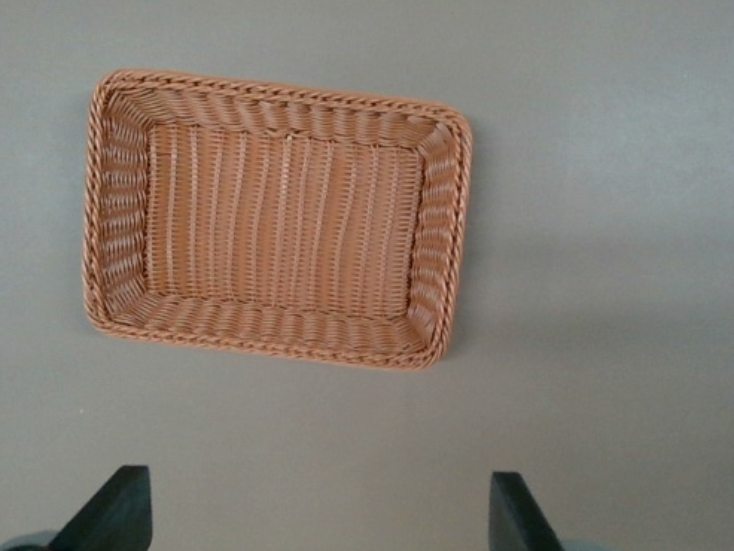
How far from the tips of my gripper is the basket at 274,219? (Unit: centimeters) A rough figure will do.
~45 centimeters
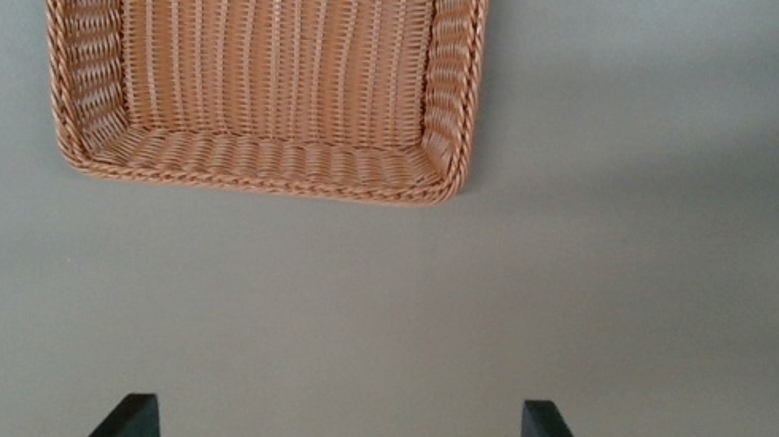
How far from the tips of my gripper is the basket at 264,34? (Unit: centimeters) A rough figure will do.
~44 centimeters
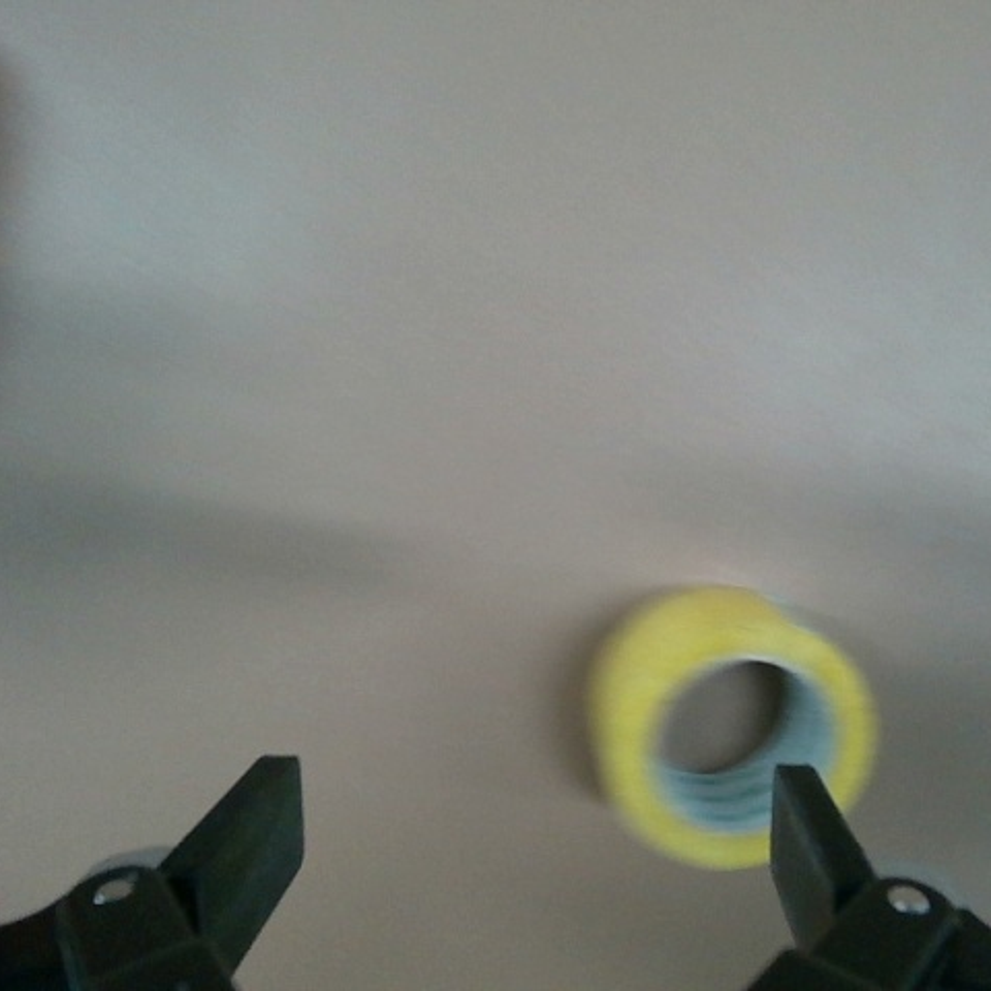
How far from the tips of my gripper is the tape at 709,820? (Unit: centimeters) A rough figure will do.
~20 centimeters
